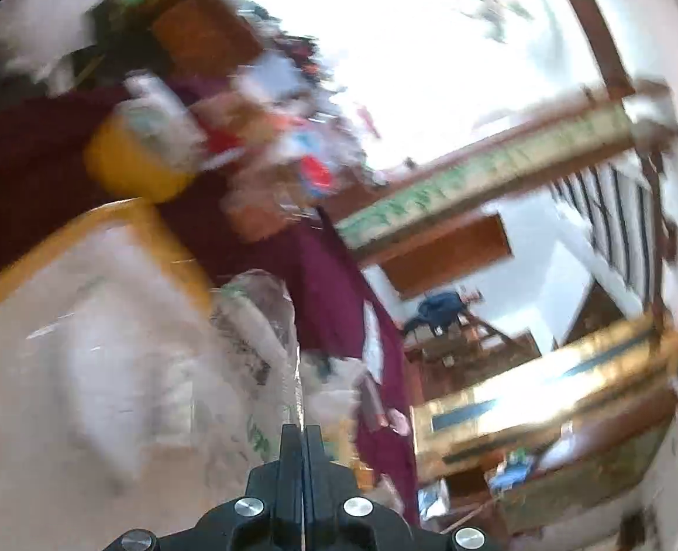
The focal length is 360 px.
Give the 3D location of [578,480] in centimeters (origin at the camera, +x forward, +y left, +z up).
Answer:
(283.6, -275.4, -204.4)

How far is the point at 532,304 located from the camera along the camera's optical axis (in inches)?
189.75

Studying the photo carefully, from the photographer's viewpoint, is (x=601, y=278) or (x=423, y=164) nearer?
(x=423, y=164)

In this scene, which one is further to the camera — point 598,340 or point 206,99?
point 598,340

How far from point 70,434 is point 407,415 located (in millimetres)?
788

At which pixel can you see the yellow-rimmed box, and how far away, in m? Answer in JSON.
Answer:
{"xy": [155, 226], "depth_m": 0.249}

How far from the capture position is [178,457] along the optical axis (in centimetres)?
20.2

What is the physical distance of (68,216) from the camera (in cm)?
21.9

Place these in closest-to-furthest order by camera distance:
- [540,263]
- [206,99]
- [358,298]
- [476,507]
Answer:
[206,99], [358,298], [476,507], [540,263]

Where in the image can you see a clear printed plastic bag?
(254, 364)

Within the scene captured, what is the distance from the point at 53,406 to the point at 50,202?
6.34 inches

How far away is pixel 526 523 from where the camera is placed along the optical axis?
2966mm

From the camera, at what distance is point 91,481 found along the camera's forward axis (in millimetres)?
137

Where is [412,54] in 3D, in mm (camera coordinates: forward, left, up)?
(1312, -337, 960)

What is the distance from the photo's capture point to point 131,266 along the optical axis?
23.9 cm

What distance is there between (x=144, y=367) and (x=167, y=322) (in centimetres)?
5.0

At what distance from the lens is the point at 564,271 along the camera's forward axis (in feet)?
14.043

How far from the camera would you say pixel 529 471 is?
2465 mm

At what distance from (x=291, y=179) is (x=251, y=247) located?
0.111 metres
